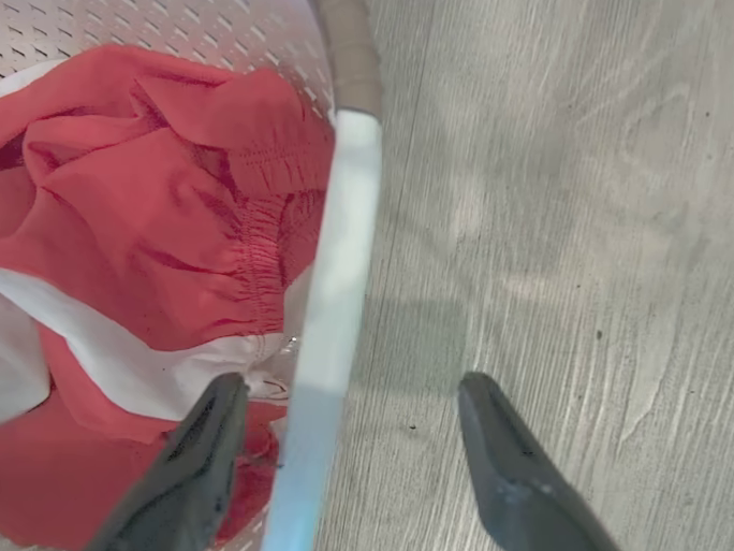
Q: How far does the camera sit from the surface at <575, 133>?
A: ~0.248 meters
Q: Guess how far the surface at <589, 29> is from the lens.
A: ~0.247 meters
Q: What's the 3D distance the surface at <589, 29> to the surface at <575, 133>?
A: ~0.047 meters
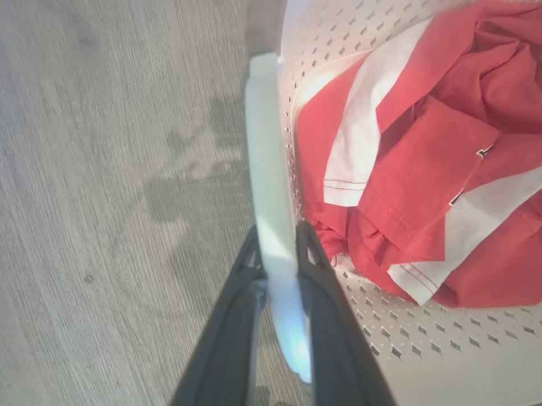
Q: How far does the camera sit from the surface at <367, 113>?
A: ~0.178 meters
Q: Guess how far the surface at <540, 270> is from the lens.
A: ~0.180 meters
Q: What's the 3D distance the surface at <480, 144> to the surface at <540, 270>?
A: ~0.110 meters
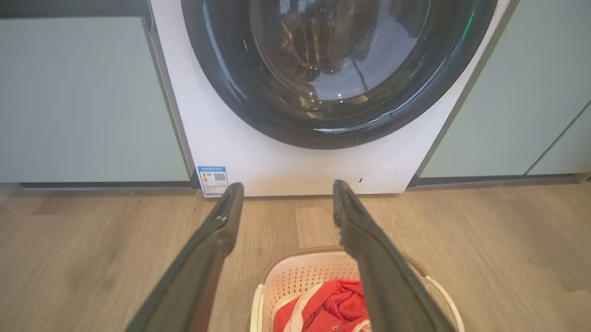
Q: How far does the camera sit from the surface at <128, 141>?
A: ~0.507 meters
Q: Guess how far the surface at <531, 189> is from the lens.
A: ~0.818 meters
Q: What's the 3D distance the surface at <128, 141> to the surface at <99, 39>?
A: ~0.221 meters
